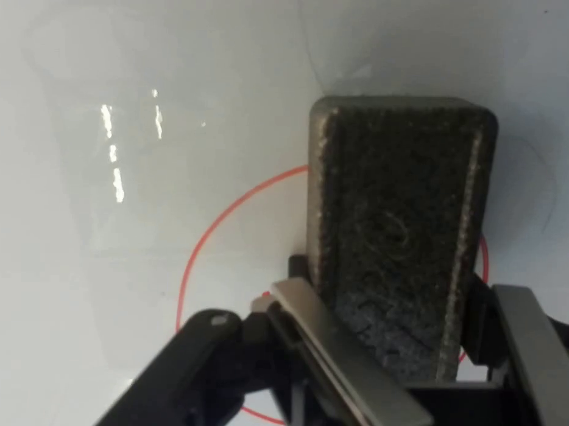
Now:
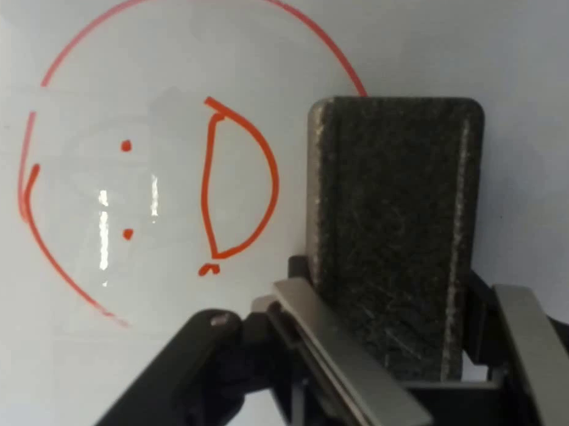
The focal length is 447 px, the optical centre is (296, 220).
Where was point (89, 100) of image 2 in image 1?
[231, 263]
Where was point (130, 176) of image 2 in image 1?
hidden
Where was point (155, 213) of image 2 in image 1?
hidden
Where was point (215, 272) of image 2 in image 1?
hidden
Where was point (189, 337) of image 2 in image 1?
on the gripper
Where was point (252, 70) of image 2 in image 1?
hidden
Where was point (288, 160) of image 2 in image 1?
hidden
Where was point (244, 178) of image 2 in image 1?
hidden
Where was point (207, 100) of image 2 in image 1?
hidden
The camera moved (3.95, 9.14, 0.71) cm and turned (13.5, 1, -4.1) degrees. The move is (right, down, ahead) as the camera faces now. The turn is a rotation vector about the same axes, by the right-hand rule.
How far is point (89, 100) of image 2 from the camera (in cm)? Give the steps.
Match in image 1: (231, 263)
Lens distortion: small
Corrected for the turn = (231, 263) rotated by (-13.5, -1, 4.1) degrees = (212, 369)
Disparity in y = 369 - 100 = 269 px
Pixels from centre = 369 - 220 = 149 px
Depth = (focal length × move down - pixels from centre × move ahead) / disparity = (447 × 9.14 - 149 × 0.71) / 269 = (4085.58 - 105.79) / 269 = 3979.79 / 269 = 14.8 cm
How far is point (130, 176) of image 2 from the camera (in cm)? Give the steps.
Match in image 1: hidden, so can't triangulate
Estimated depth ≈ 15.4 cm
